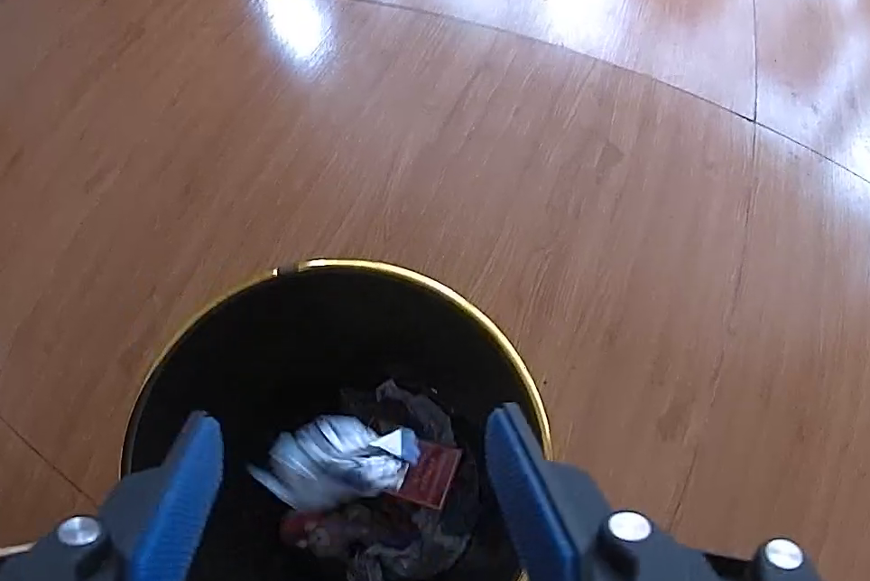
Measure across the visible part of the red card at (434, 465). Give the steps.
Real size ≈ 5.9 cm
Opposite edges: (414, 505), (445, 444)
Apparent size = √((445 - 414)² + (505 - 444)²) = 68 px
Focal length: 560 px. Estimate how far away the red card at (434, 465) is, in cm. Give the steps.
Depth = focal length · real size / apparent size = 560 · 5.9 / 68 = 48.6 cm
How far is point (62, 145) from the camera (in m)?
0.795
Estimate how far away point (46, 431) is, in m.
0.598
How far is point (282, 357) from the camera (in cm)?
41.1
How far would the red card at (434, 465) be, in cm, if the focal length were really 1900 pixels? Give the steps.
Depth = focal length · real size / apparent size = 1900 · 5.9 / 68 = 164.9 cm
